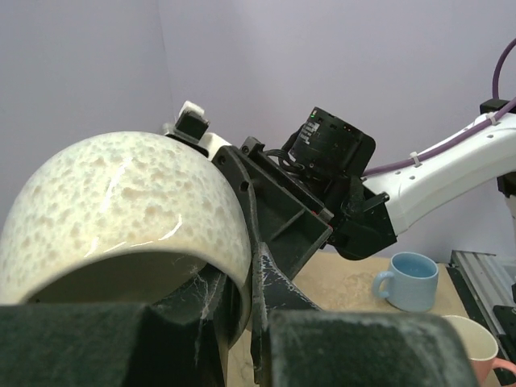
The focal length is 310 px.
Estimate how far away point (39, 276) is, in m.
0.083
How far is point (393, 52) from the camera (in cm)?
65.2
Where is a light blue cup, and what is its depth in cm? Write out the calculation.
Location: (414, 278)
Endpoints: (388, 270), (435, 294)
Size in pixels = √((435 - 388)² + (294 - 270)²) = 53 px
Actual size ≈ 10.3 cm
Distance from the camera = focal length × actual size / size in pixels = 310 × 10.3 / 53 = 60.2 cm
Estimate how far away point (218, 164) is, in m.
0.238
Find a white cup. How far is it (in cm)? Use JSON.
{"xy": [118, 219], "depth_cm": 9.0}
